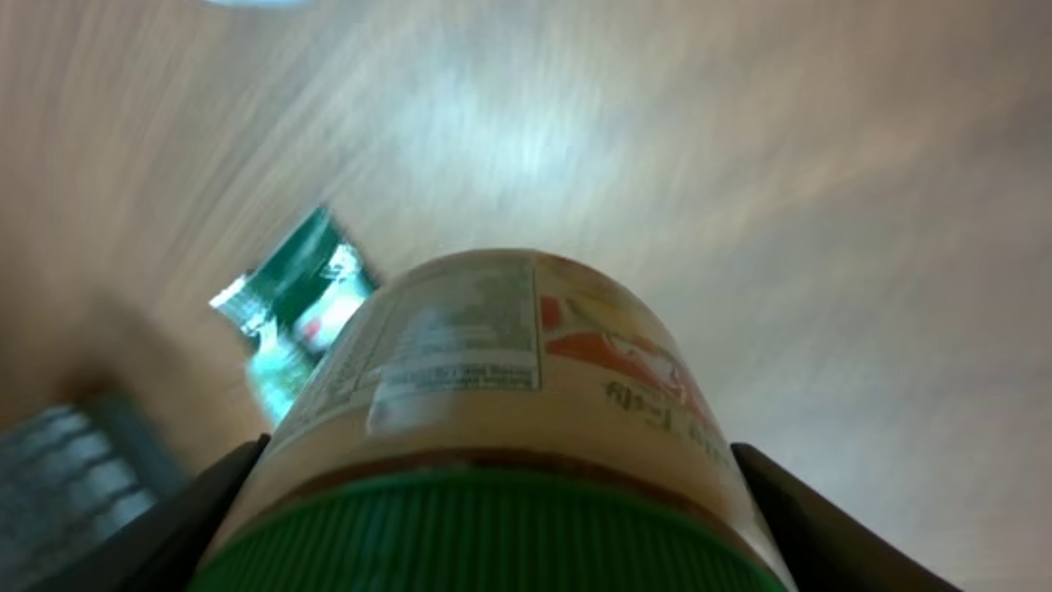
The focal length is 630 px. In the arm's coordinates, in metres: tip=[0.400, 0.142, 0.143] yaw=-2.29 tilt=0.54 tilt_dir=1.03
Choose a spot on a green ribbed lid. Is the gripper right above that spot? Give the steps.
Green ribbed lid: at (433, 531)
Where the gripper would land: (730, 158)
Offset right in the picture ≈ 0.010 m, ignoring height (the point only appears left of the landing spot because of the viewpoint)
Offset up in the picture ≈ 0.026 m, ignoring height (the point only appears below the landing spot because of the viewpoint)
Picture right, in the arm's axes = (cos(yaw), sin(yaw)) = (cos(-2.29), sin(-2.29)) = (-0.659, -0.752)
Picture up, in the arm's axes = (-sin(yaw), cos(yaw)) = (0.752, -0.659)
Move = offset right × picture right + offset up × picture up = 0.010 × (-0.659, -0.752) + 0.026 × (0.752, -0.659) = (0.013, -0.025) m
Goal = tip + move = (0.400, 0.142) + (0.013, -0.025) = (0.413, 0.117) m
Distance to move = √(0.013² + (-0.025)²) = 0.028 m
Lined up (within 0.02 m)? 0.028 ≥ 0.02, so no
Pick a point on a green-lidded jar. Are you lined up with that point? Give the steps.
Green-lidded jar: at (497, 456)
Where the gripper would land: (730, 158)
Offset right in the picture ≈ 0.010 m, ignoring height (the point only appears left of the landing spot because of the viewpoint)
Offset up in the picture ≈ 0.028 m, ignoring height (the point only appears below the landing spot because of the viewpoint)
Picture right, in the arm's axes = (cos(yaw), sin(yaw)) = (cos(-2.29), sin(-2.29)) = (-0.659, -0.752)
Picture up, in the arm's axes = (-sin(yaw), cos(yaw)) = (0.752, -0.659)
Move = offset right × picture right + offset up × picture up = 0.010 × (-0.659, -0.752) + 0.028 × (0.752, -0.659) = (0.014, -0.026) m
Goal = tip + move = (0.400, 0.142) + (0.014, -0.026) = (0.414, 0.116) m
Distance to move = √(0.014² + (-0.026)²) = 0.030 m
Lined up (within 0.02 m)? 0.030 ≥ 0.02, so no
